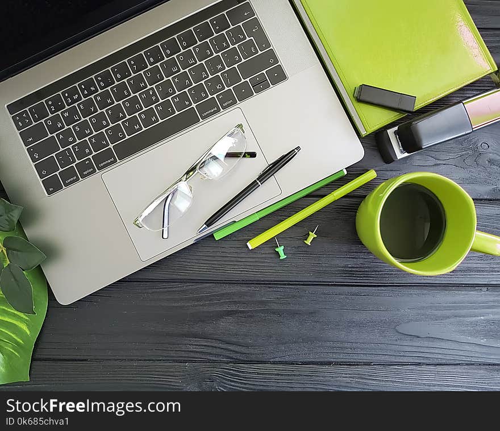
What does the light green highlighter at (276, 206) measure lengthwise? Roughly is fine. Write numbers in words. Fifteen centimetres
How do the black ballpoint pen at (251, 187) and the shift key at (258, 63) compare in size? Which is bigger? The black ballpoint pen
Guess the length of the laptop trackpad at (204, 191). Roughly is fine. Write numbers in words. Sixteen centimetres
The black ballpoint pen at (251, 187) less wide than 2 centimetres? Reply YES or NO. YES
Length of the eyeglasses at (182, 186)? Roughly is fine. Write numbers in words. Fourteen centimetres
